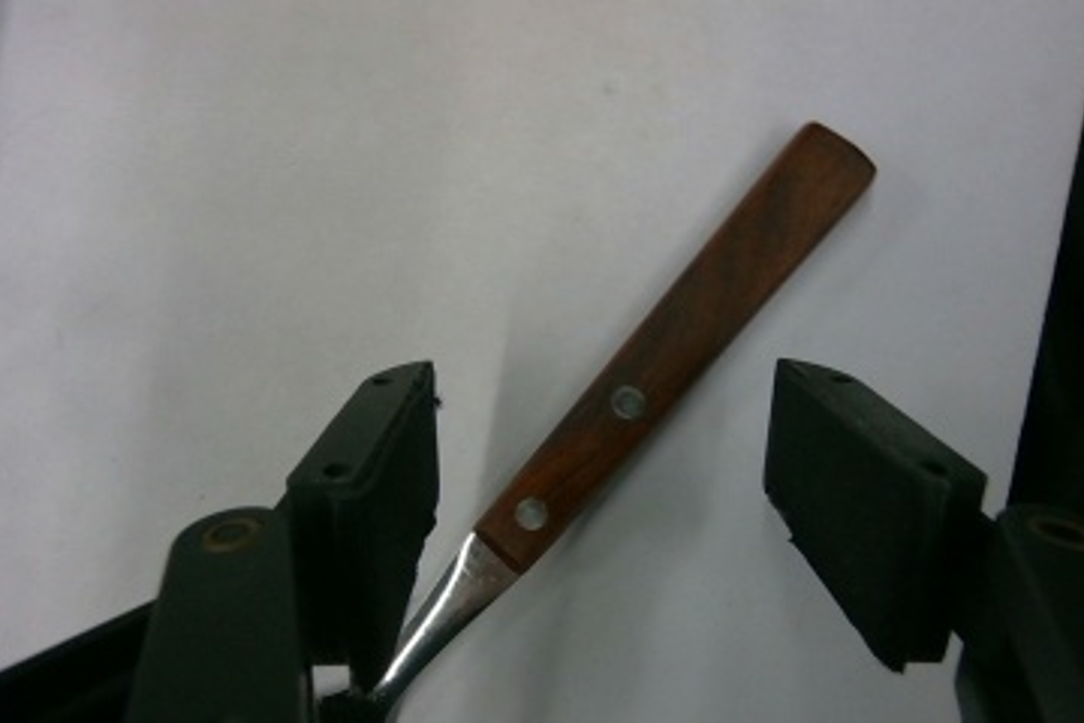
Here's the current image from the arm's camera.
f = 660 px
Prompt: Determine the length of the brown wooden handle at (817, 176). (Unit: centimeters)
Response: 9.7

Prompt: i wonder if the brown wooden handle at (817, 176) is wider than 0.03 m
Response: No

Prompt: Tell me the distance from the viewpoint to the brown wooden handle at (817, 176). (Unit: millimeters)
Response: 117

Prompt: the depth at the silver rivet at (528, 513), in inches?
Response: 4.7

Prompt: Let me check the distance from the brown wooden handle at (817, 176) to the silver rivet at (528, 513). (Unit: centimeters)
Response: 8.0

